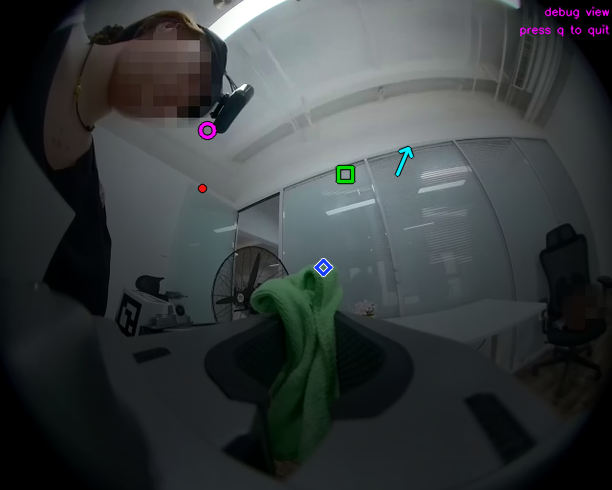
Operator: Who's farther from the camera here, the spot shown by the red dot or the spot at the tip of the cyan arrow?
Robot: the spot shown by the red dot
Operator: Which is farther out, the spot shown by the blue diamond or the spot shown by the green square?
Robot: the spot shown by the green square
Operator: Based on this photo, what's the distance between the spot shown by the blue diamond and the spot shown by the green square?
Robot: 152cm
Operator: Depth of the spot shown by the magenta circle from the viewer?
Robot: 155cm
